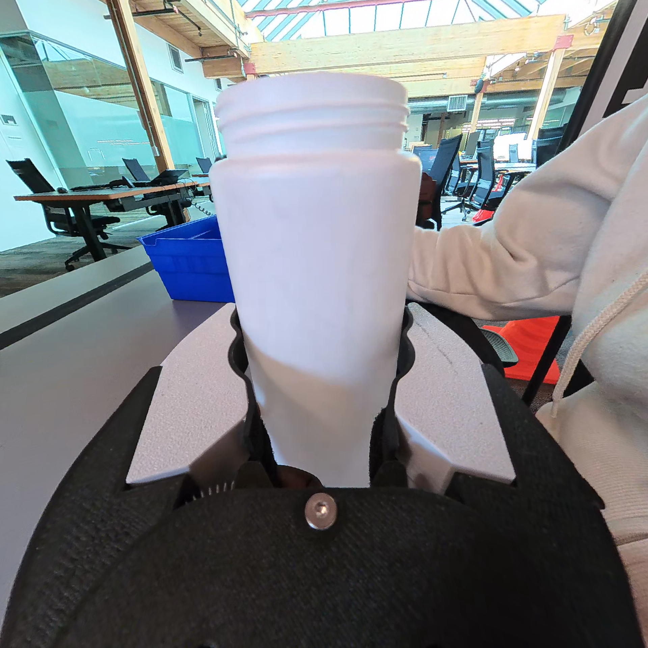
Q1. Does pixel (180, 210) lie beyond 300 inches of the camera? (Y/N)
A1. N

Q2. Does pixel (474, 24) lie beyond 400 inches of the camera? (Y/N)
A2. N

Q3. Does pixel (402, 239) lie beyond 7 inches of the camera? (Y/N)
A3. N

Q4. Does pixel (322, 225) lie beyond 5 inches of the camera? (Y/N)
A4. N

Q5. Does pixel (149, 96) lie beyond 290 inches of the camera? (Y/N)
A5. N

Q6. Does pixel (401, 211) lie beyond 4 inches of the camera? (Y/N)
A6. N

